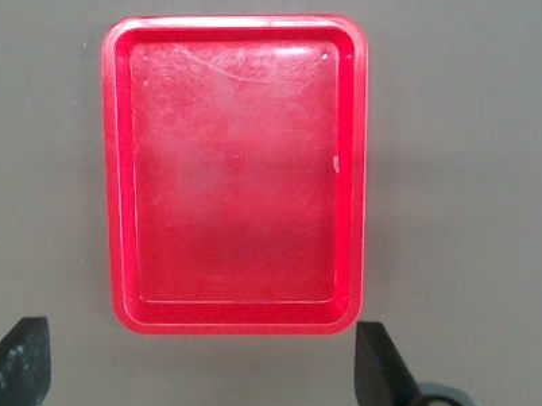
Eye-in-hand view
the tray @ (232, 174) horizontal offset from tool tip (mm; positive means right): 4
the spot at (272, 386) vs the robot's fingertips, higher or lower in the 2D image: lower
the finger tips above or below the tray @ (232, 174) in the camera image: below
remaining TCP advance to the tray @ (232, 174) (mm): 397
